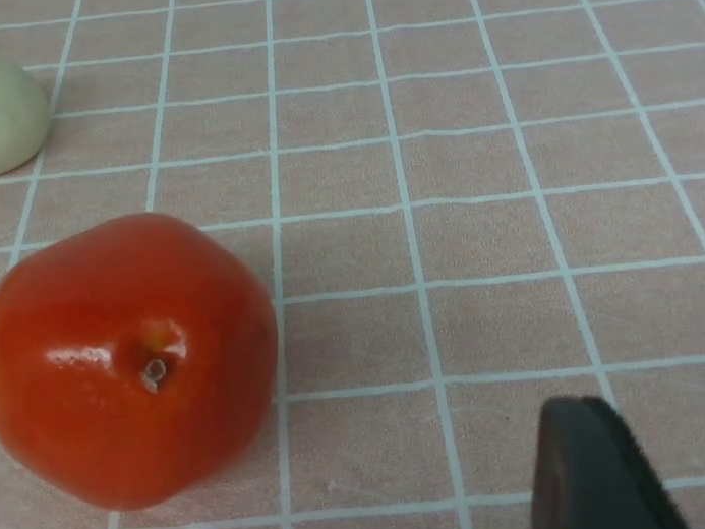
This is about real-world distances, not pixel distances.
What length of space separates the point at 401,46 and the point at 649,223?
0.481 feet

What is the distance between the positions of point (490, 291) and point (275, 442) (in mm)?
91

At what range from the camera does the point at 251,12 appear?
0.448 metres

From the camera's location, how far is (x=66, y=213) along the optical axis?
0.353 meters

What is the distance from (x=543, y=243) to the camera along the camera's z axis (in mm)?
331

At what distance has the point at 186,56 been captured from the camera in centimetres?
42.5

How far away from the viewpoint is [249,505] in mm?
264

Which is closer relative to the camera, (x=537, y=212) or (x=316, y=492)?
(x=316, y=492)

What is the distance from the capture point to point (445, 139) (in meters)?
0.375

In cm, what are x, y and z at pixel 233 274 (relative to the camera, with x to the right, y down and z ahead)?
(-3.2, 0.3, 24.5)

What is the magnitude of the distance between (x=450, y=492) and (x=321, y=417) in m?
0.045

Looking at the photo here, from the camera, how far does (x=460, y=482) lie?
266mm

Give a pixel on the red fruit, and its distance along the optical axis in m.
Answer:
(128, 359), 0.217 m

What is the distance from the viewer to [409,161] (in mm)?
366

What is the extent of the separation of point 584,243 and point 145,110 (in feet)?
0.635

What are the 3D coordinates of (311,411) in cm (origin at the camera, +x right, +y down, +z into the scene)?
(-1.3, 4.5, 28.6)

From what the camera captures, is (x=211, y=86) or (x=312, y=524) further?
(x=211, y=86)

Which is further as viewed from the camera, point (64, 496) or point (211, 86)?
point (211, 86)
